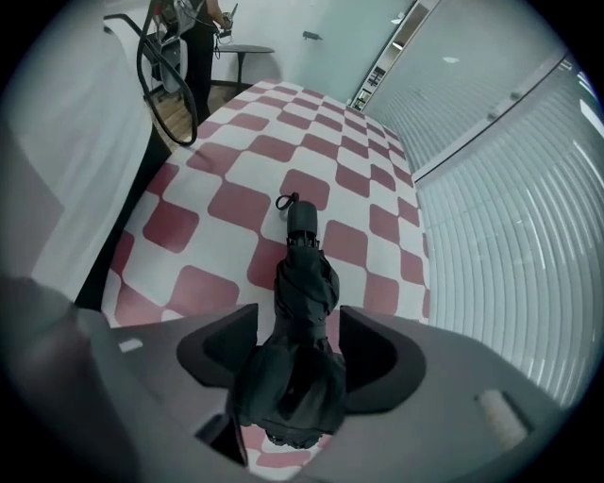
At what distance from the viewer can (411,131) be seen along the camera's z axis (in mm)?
425

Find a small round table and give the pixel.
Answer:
(242, 50)

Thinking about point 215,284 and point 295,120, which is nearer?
point 215,284

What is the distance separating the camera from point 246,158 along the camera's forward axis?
0.23 metres

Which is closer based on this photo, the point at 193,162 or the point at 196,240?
the point at 196,240

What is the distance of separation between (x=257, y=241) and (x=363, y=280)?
0.18 metres

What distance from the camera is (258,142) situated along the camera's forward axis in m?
0.25

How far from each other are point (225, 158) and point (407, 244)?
412 mm

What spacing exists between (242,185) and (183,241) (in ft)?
0.41

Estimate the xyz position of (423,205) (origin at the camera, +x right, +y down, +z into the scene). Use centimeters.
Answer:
(36.7, -10.5, 34.9)

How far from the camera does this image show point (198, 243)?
17.4 cm

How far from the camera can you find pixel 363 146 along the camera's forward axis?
0.34m

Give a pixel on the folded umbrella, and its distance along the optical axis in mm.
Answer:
(305, 270), 144 mm

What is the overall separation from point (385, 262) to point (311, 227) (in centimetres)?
16.9

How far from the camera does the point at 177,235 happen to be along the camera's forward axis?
16.8 centimetres

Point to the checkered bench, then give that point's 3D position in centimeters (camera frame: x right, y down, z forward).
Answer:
(236, 132), at (-14.2, -23.3, 25.1)

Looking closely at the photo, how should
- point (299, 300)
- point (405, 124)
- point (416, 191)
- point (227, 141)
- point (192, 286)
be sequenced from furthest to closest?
point (405, 124) > point (416, 191) > point (227, 141) > point (192, 286) > point (299, 300)

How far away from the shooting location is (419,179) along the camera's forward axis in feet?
1.14

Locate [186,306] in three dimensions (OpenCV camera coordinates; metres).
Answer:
(-0.151, 0.087, 0.146)

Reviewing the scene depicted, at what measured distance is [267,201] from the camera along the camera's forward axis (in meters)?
0.22
